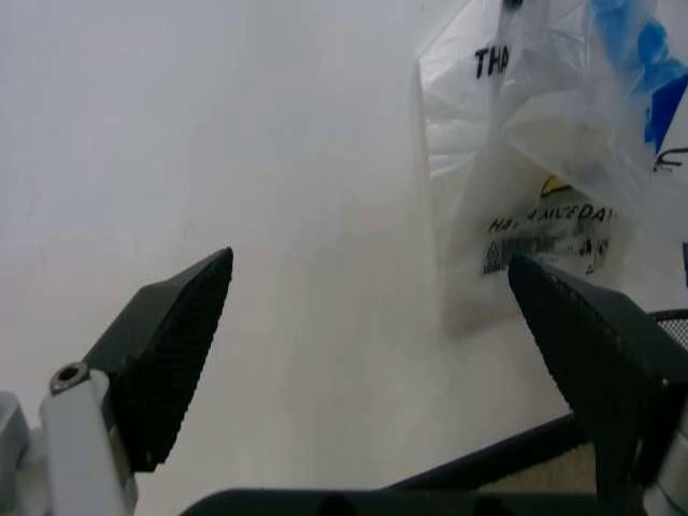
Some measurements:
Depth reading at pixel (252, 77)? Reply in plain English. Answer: It's 16.0 inches away.
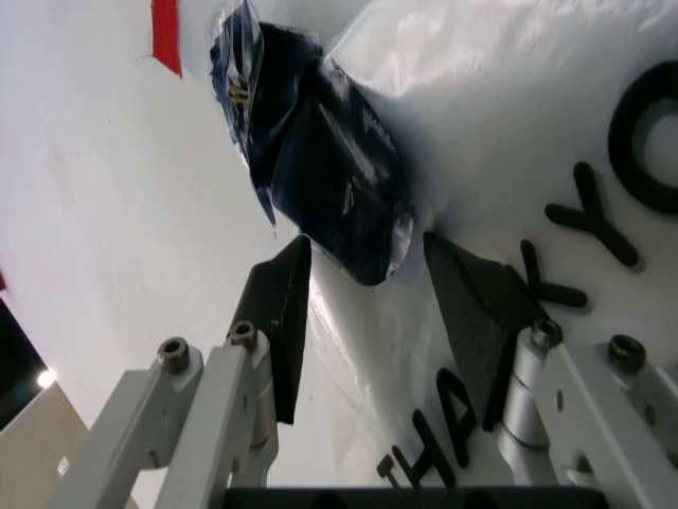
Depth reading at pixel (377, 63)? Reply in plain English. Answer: It's 4.7 inches away.
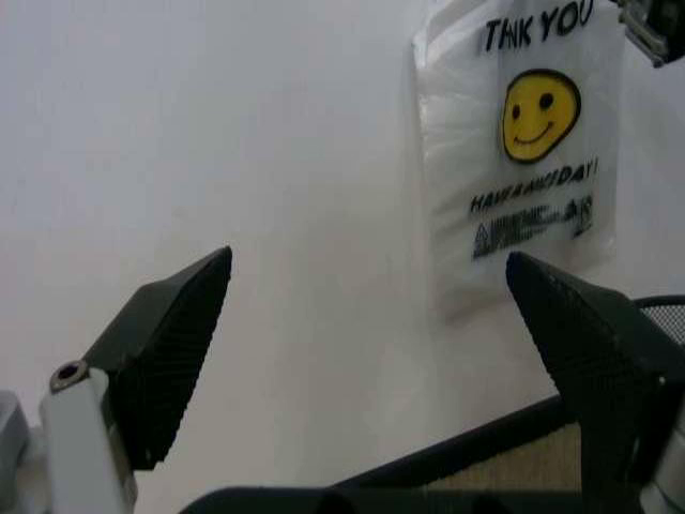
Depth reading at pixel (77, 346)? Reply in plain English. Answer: It's 17.2 inches away.
